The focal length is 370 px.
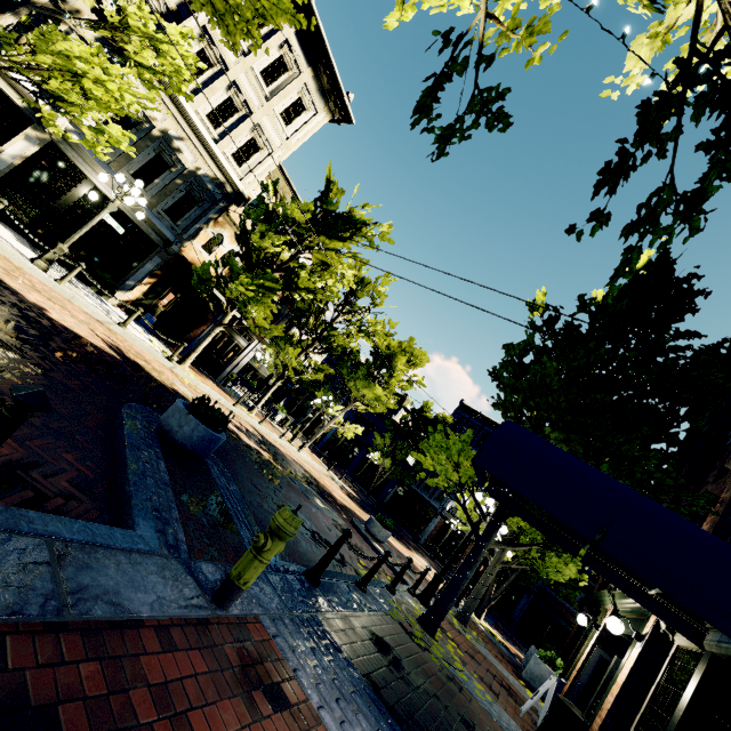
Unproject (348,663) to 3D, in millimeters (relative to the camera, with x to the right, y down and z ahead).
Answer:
(-183, 3285, 4035)

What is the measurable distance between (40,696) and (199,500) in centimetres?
325

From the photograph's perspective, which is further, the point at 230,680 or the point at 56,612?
the point at 230,680

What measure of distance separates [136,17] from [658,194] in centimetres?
1134

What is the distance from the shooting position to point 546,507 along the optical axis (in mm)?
5473

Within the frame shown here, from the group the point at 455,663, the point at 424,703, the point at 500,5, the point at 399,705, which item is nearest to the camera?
the point at 399,705

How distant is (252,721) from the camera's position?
2447mm

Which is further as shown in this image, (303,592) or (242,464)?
(242,464)

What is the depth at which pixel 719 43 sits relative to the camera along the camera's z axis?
12.9ft

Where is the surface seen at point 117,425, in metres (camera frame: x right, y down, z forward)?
(-3.49, 0.84, 5.14)

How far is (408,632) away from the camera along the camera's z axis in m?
6.86

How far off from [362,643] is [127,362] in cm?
808

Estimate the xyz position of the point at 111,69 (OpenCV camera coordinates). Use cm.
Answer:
(-621, -725, 894)

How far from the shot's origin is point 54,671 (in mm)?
1798

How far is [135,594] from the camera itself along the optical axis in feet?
8.41

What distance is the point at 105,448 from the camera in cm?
441

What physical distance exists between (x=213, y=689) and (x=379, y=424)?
40672mm

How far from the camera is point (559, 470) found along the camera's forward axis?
5.75 m

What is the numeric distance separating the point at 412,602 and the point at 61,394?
28.8 feet

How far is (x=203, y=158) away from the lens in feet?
48.8

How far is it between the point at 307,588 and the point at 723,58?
22.1 ft

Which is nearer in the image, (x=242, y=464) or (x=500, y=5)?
(x=500, y=5)

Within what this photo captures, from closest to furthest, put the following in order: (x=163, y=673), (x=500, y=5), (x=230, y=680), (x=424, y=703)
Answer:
(x=163, y=673), (x=230, y=680), (x=424, y=703), (x=500, y=5)
